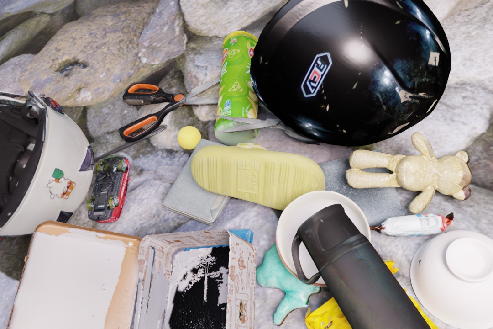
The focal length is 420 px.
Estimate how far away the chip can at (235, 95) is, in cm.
72.5
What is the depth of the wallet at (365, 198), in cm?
58.8
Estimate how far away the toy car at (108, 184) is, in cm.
69.3
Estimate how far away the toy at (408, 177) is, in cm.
55.1
